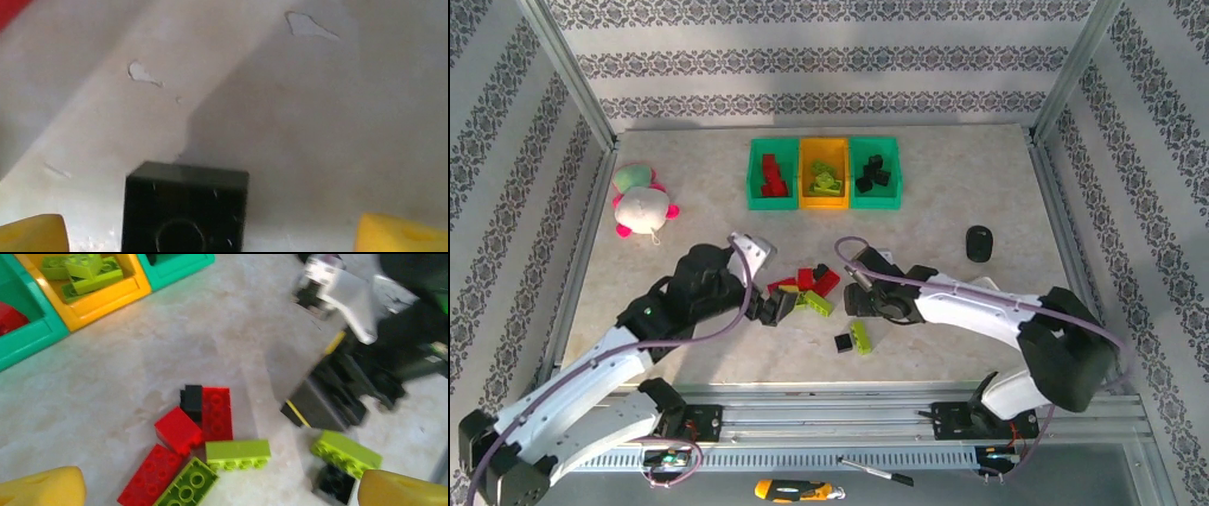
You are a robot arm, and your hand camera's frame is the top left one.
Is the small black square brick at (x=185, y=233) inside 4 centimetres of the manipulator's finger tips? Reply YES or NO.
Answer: YES
